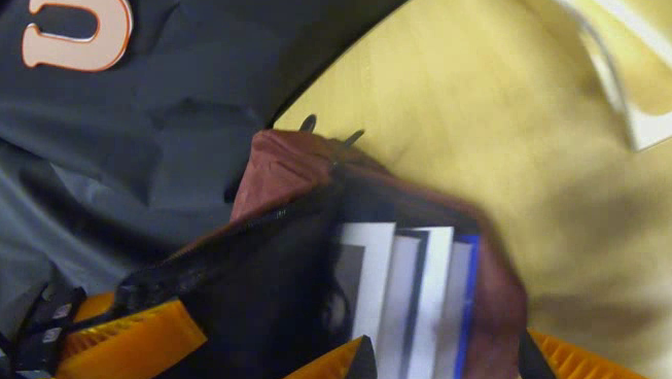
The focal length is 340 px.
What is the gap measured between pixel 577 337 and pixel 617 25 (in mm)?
285

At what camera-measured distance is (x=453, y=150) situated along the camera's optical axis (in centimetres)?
28.5

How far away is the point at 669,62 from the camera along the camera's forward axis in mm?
130

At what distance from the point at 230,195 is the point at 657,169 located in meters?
0.65

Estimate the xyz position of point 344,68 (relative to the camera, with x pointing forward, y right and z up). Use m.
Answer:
(0.507, 0.004, 0.220)

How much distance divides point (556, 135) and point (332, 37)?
0.40m

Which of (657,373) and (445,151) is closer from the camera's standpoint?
(657,373)

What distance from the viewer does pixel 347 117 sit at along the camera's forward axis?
45.0 cm

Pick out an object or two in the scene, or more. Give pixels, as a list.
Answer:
- books (412, 318)

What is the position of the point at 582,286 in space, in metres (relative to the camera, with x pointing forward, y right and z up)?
(0.164, 0.157, -0.073)

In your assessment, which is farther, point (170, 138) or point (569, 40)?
point (170, 138)

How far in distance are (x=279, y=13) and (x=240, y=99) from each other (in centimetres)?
22.0

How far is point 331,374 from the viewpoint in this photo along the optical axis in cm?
10.9

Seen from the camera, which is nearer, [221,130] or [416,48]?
[416,48]

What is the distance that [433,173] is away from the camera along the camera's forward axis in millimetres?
297

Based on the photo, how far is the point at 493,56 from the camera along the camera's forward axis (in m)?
0.27

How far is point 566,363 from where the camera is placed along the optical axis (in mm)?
83

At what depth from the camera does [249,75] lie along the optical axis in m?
0.53
